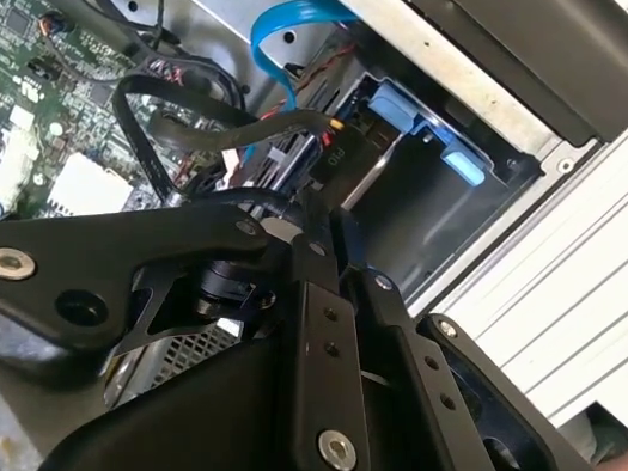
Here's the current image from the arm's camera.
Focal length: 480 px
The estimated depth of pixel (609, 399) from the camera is 555 mm.
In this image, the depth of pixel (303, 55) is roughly 210 mm.
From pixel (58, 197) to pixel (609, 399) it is 613 mm.
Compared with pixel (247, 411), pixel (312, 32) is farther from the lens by 131 mm.
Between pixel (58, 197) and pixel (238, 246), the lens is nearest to pixel (238, 246).
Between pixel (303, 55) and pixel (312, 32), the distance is 10 mm.
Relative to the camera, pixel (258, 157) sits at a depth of 226 mm.
